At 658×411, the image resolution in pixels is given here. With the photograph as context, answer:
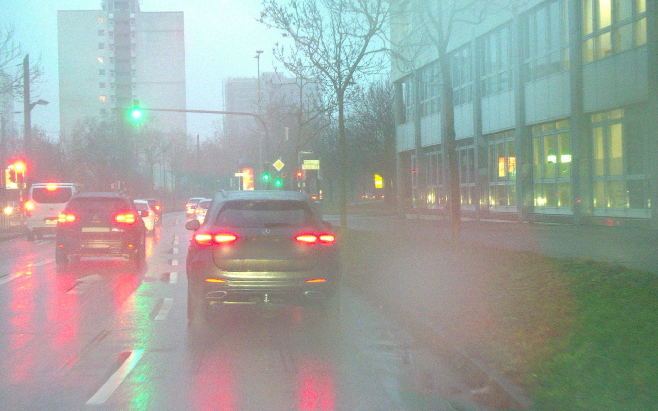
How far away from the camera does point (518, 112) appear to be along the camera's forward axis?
128ft

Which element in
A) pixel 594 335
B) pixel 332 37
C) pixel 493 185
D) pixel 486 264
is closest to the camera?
pixel 594 335

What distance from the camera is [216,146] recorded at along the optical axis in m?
13.3

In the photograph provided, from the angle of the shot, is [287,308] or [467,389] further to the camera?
[287,308]

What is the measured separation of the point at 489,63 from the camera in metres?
42.0

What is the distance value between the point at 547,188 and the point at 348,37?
944 centimetres

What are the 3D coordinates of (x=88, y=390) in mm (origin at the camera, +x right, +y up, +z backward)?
(-1904, -1505, -9385)

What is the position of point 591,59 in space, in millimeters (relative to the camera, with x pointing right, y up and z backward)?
(7130, 3789, -31639)

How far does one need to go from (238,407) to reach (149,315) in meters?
1.42

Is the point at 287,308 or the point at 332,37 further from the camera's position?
the point at 332,37

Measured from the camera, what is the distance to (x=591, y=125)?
31599mm

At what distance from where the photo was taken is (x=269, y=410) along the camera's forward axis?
1318 centimetres

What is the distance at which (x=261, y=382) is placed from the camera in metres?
13.2

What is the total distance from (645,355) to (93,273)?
698 inches

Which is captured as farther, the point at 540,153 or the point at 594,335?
the point at 540,153

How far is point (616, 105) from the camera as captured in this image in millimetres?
30037

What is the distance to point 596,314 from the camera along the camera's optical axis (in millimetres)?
11881

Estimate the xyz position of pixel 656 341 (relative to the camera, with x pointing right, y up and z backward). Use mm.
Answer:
(2690, -1139, -9577)

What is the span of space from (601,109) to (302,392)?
20.0m

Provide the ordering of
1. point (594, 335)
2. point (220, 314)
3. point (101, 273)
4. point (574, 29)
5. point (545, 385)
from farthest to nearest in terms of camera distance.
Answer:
point (574, 29)
point (101, 273)
point (220, 314)
point (594, 335)
point (545, 385)

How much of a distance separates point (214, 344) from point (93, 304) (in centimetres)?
1241

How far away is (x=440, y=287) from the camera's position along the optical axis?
16.5 metres

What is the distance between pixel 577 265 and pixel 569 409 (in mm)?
9293
